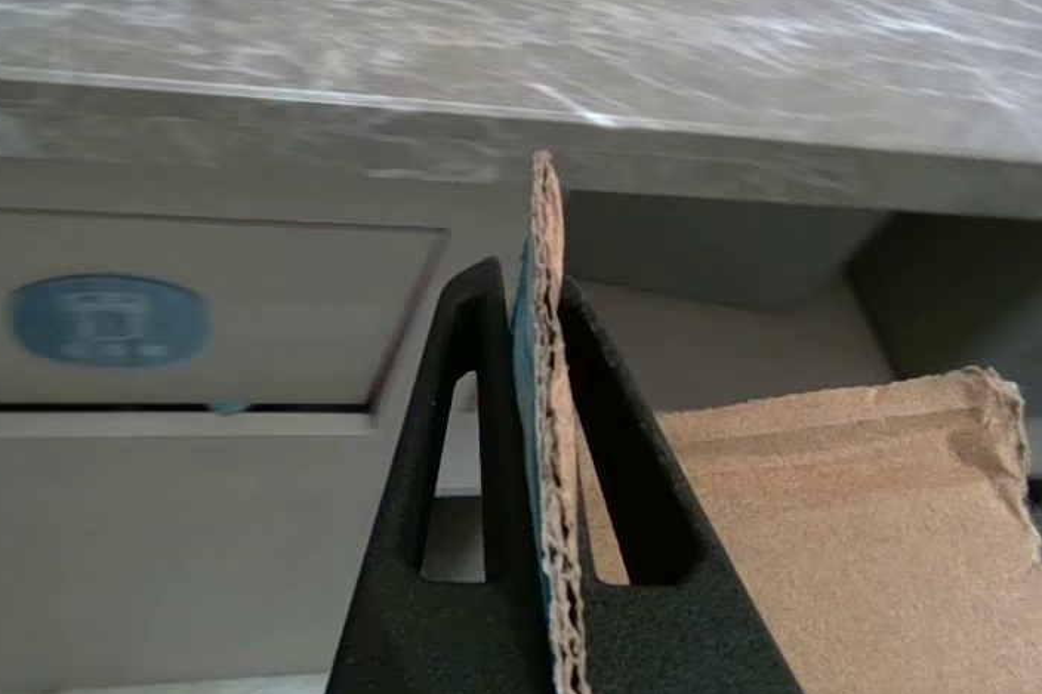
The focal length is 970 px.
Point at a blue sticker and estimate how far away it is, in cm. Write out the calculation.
Location: (102, 320)
Edges: (12, 321), (207, 321)
Apparent size = 207 - 12 = 195 px
True size: about 9.7 cm
Distance = focal length * true size / apparent size = 970 * 9.7 / 195 = 48.3 cm
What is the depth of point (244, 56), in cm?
33.9
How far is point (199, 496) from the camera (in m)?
0.669
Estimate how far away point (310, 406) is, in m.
0.626
